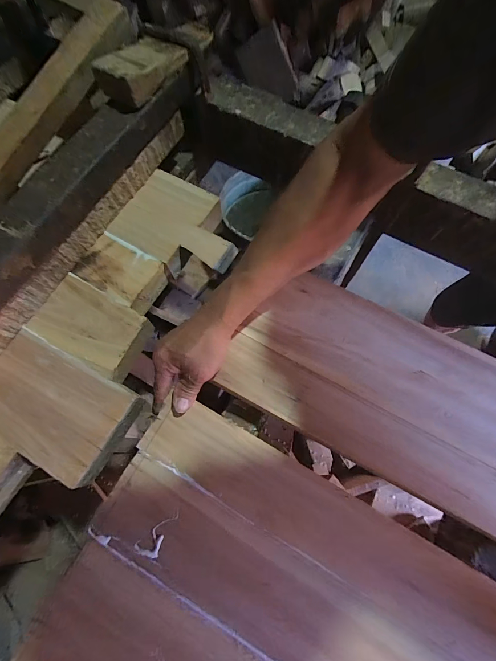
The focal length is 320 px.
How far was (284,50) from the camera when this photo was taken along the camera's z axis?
125.2 centimetres

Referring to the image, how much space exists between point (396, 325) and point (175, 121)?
0.44 meters

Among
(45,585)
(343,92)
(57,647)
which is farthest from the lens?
(343,92)

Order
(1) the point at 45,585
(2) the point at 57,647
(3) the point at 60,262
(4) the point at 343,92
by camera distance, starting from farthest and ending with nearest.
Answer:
(4) the point at 343,92, (1) the point at 45,585, (3) the point at 60,262, (2) the point at 57,647

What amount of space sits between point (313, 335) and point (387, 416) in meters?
0.13

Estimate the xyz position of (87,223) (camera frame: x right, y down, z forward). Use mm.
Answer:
(-218, -146, 431)

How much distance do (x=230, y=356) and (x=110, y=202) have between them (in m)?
0.28

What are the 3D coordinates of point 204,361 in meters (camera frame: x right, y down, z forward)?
(-0.049, 0.035, 0.355)

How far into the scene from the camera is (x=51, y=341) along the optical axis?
0.41 meters

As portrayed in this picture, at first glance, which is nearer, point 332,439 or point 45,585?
point 332,439

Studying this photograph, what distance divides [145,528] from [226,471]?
104 mm

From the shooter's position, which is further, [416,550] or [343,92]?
[343,92]

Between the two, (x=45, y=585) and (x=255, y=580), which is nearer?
(x=255, y=580)

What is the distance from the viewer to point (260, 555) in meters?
0.34

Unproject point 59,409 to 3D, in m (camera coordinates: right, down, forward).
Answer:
(-0.230, 0.096, 0.386)

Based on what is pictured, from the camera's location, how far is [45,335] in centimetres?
41.7

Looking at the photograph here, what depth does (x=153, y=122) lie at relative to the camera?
44.1 cm

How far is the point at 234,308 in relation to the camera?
35.7 cm

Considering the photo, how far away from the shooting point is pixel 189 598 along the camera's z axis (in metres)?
0.33

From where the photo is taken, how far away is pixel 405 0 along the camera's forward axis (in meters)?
1.30

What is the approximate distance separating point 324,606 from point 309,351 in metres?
0.27

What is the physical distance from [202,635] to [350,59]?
72.90 inches

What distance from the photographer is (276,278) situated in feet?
1.18
